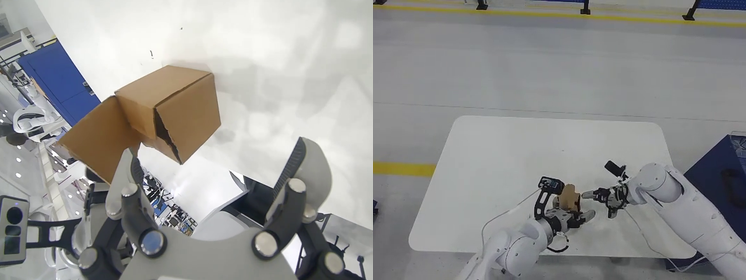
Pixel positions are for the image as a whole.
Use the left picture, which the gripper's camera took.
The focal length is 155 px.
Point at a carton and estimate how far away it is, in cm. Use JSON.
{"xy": [177, 111], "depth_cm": 14.6}
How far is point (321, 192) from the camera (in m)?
0.08
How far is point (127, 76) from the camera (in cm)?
29.3
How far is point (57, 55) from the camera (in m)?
0.84
